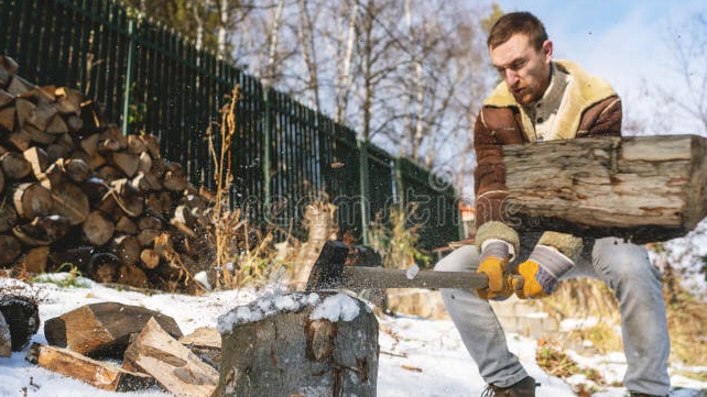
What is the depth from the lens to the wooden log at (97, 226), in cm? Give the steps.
Opposite edges: (85, 220), (109, 240)
True size across the line of sight ≈ 23.0 cm
Apparent size = √((109 − 85)² + (240 − 220)²) = 31 px
Focal length ≈ 570 px
Depth = focal length × true size / apparent size = 570 × 23.0 / 31 = 422.9 cm
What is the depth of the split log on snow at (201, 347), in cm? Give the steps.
Opposite edges: (181, 337), (218, 368)
True size across the line of sight ≈ 20.6 cm
Apparent size = √((218 − 181)² + (368 − 337)²) = 48 px
Depth = focal length × true size / apparent size = 570 × 20.6 / 48 = 244.6 cm
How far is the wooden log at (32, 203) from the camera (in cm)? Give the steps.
Opposite edges: (12, 200), (52, 200)
True size across the line of sight ≈ 25.8 cm
Apparent size = 52 − 12 = 40 px
Depth = focal length × true size / apparent size = 570 × 25.8 / 40 = 367.6 cm
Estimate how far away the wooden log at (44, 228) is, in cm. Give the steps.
Opposite edges: (13, 234), (69, 223)
True size across the line of sight ≈ 37.8 cm
Apparent size = √((69 − 13)² + (234 − 223)²) = 57 px
Depth = focal length × true size / apparent size = 570 × 37.8 / 57 = 378.0 cm
